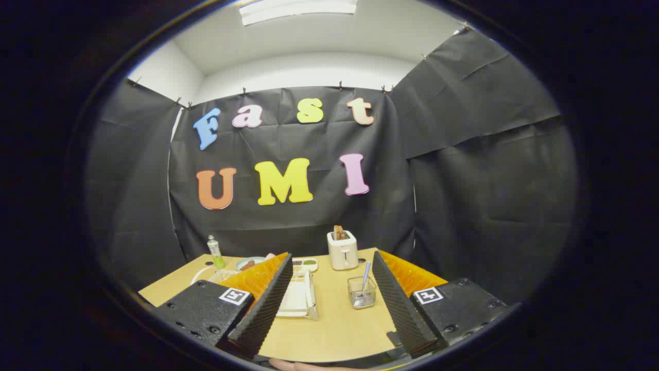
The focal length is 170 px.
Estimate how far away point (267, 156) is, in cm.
97.1
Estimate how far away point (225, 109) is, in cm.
92.4
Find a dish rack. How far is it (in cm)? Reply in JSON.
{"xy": [301, 296], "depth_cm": 44.3}
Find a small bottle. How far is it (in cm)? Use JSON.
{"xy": [214, 252], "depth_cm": 61.2}
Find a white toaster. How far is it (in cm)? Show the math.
Position in the image: (343, 250)
Edge pixels: (328, 251), (357, 249)
Size in the image = sqrt((357 - 328)^2 + (251 - 249)^2) = 29 px
True size: about 12.2 cm
Distance = focal length * true size / size in the image = 170 * 12.2 / 29 = 71.5 cm
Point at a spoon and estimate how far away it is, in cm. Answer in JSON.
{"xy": [366, 272], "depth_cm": 43.0}
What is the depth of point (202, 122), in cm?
86.4
